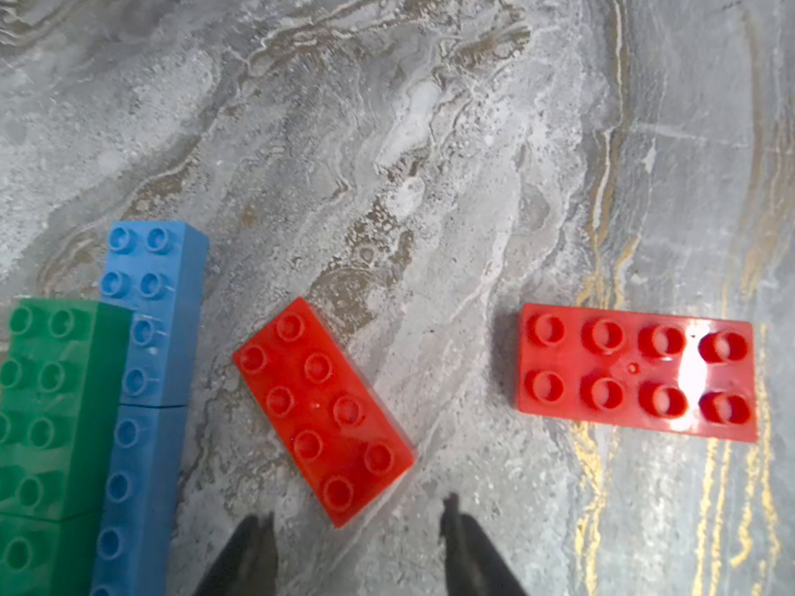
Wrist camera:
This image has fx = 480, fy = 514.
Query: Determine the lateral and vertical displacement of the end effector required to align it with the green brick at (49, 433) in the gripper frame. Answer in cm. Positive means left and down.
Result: [9.6, 2.0]
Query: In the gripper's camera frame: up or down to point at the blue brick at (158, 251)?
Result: up
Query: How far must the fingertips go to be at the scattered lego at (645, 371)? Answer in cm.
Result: 9.9
